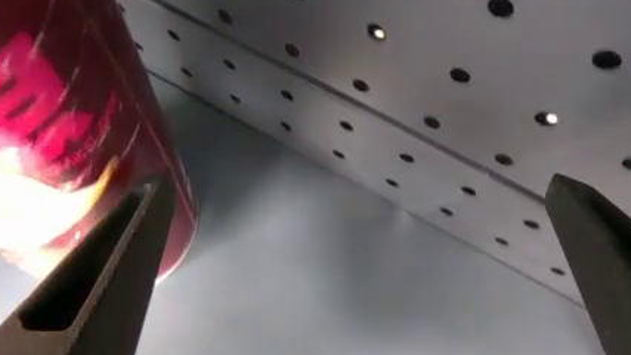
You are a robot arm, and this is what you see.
Is the point at x=265, y=351 nearer to the camera than the point at x=108, y=96, or the other way round?
The point at x=108, y=96
how far away is the point at x=584, y=335 from the camera in this shot
19.2 cm
Which is the more distant of the point at x=53, y=9 and the point at x=189, y=133?
The point at x=189, y=133
Estimate how far the point at x=53, y=9 lies from the point at x=64, y=88 in the physical scene.
1.3 cm
How far is the point at x=482, y=190 from where the picture was taken?
16.1 cm
